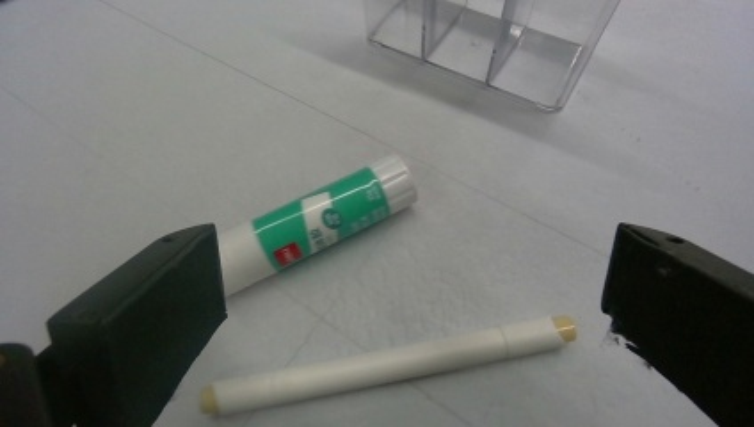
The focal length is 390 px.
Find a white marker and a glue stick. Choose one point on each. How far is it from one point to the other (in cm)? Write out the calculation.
White marker: pixel (383, 365), depth ≈ 15.0 cm
Glue stick: pixel (312, 228), depth ≈ 16.4 cm
Gap across the image ≈ 6.0 cm
Depth gap = 16.4 - 15.0 = 1.4 cm
Distance = sqrt(gap across the image^2 + depth gap^2) = sqrt(6.0^2 + 1.4^2) = 6.2 cm
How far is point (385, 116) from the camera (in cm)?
21.8
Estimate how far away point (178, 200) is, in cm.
20.2
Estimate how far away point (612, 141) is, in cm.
20.0
